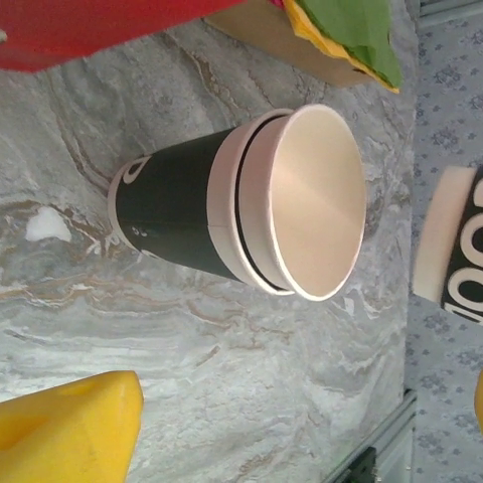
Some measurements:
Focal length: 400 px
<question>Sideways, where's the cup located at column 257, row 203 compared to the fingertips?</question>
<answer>Left by 1.9 cm</answer>
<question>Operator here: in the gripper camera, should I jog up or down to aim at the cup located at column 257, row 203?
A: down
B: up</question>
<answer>B</answer>
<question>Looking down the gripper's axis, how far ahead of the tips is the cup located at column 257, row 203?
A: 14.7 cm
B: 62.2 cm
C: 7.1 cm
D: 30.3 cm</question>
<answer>C</answer>
